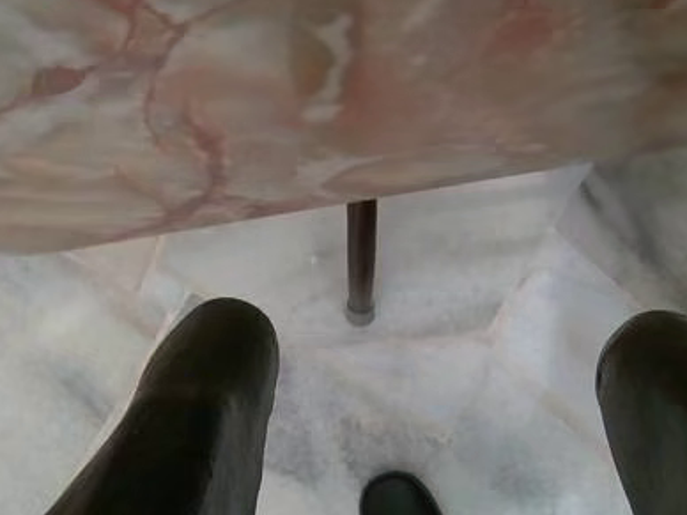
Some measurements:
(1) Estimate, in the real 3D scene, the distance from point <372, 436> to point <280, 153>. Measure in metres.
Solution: 0.409
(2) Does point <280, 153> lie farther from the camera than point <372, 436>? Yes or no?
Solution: no
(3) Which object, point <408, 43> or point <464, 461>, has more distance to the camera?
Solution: point <464, 461>
